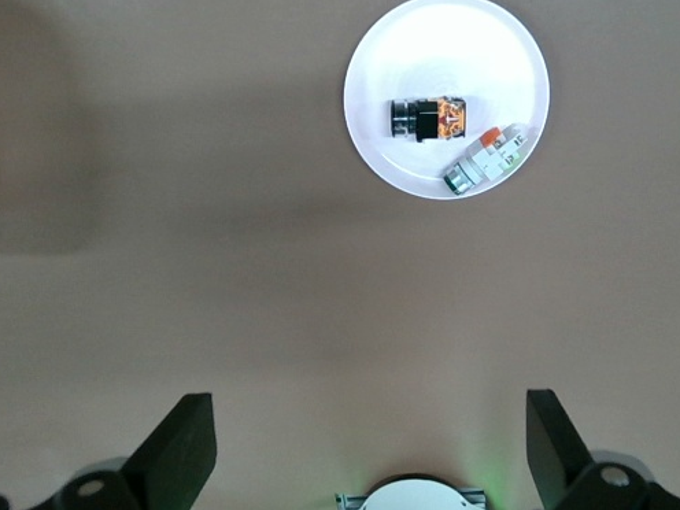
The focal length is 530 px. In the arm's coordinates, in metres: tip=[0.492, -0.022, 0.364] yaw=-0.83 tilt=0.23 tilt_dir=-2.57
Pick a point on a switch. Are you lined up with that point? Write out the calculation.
Switch: at (488, 156)
Spot straight below the gripper: (403, 143)
Error right in the image ≈ 0.077 m
Error up in the image ≈ -0.005 m
Image right, in the arm's axes = (cos(yaw), sin(yaw)) = (cos(-0.83), sin(-0.83)) = (0.675, -0.738)
Image up, in the arm's axes = (-sin(yaw), cos(yaw)) = (0.738, 0.675)
Move = error right * image right + error up * image up = 0.077 * (0.675, -0.738) + (-0.005) * (0.738, 0.675) = (0.048, -0.060) m
New position = tip + move = (0.492, -0.022) + (0.048, -0.060) = (0.540, -0.082) m
Distance to move = sqrt(0.048^2 + (-0.060)^2) = 0.077 m
Lined up (within 0.02 m)? 0.077 >= 0.02, so no
